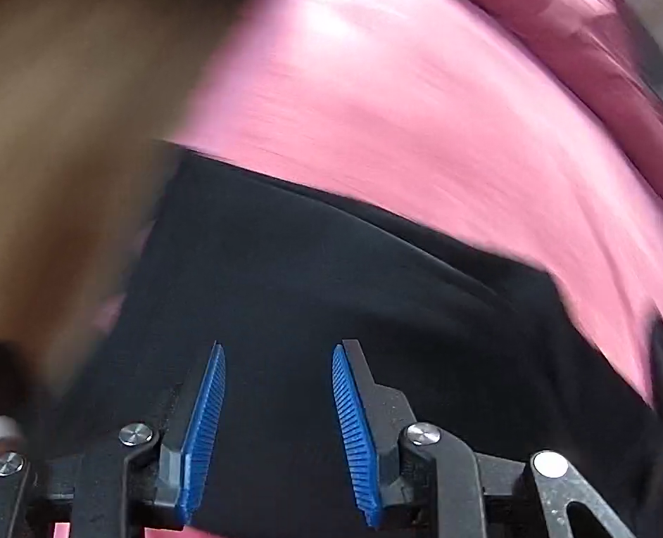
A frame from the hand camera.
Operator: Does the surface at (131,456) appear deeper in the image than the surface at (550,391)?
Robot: Nope.
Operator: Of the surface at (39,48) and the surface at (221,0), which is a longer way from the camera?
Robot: The surface at (221,0).
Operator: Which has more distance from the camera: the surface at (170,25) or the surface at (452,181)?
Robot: The surface at (170,25).
